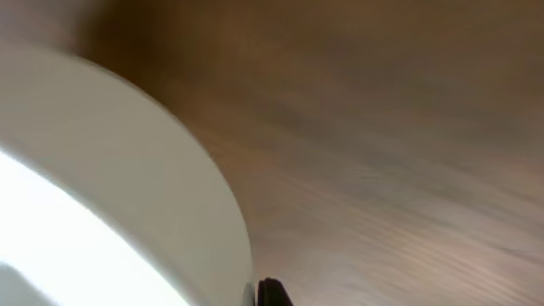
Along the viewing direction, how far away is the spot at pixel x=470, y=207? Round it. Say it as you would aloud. fourteen centimetres
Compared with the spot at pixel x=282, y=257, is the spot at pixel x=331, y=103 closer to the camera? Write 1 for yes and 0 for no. 1
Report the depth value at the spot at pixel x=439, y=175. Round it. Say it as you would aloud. fourteen centimetres
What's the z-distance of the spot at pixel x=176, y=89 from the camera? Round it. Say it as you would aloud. thirteen centimetres
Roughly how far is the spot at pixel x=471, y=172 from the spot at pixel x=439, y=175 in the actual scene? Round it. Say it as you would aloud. one centimetre
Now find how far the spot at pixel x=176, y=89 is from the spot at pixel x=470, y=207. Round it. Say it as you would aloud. ten centimetres
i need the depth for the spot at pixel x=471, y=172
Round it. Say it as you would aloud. fourteen centimetres
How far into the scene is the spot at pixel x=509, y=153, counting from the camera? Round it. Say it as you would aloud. thirteen centimetres
